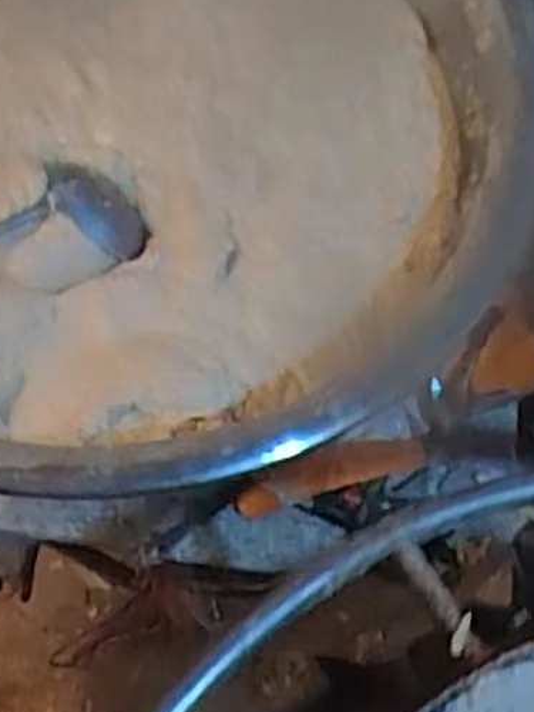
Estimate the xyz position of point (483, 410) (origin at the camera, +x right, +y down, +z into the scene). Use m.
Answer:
(0.162, 0.043, 0.793)

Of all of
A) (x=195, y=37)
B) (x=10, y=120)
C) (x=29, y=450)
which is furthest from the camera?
(x=195, y=37)

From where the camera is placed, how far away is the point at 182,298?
0.68 metres

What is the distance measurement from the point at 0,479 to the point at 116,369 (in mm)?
122

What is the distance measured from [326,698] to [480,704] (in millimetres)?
716

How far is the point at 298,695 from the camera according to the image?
1.17m

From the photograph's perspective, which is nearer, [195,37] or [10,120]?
[10,120]

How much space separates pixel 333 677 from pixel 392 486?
1.585 feet

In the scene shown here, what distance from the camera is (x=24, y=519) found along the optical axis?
71.8cm

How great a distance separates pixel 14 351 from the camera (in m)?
0.65

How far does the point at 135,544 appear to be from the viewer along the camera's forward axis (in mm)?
724

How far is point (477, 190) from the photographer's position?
28.53 inches

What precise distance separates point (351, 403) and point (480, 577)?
21.7cm

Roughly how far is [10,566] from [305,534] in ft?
1.13

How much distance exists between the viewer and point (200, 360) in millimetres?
652

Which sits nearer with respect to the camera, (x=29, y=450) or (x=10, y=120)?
(x=29, y=450)

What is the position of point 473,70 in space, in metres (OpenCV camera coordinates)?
(0.140, -0.194, 0.754)

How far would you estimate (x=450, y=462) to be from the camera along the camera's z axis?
0.75 m

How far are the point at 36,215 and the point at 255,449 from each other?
8.80 inches

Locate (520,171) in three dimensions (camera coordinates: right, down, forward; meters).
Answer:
(0.164, -0.118, 0.710)

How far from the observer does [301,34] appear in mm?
806

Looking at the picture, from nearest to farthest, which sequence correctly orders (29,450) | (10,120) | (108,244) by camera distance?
(29,450), (108,244), (10,120)
